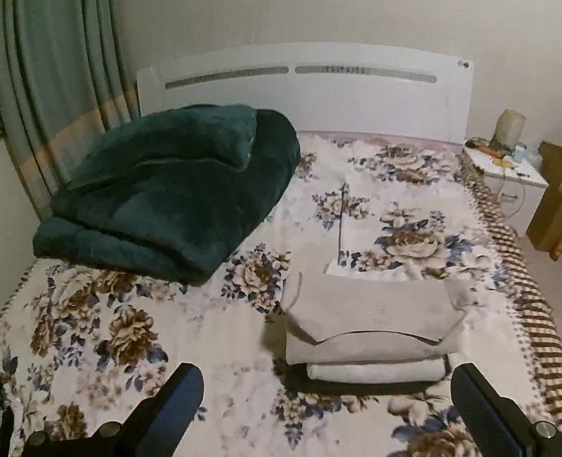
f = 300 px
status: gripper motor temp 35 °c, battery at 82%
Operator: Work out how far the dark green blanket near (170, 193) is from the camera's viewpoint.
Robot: 0.795 meters.
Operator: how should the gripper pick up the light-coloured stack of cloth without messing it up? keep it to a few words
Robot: support it from underneath, keep it level
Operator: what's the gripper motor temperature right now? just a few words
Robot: 35 °c
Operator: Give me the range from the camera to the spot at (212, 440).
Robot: I'd say 0.440 meters.
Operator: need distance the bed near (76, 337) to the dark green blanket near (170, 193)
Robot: roughly 0.466 meters
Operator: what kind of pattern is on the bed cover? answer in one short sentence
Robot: it has a pattern of brown and dark blue flowers on a cream background.
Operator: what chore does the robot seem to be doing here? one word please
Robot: folding
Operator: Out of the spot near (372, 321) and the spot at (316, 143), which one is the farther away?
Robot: The more distant is the spot at (316, 143).
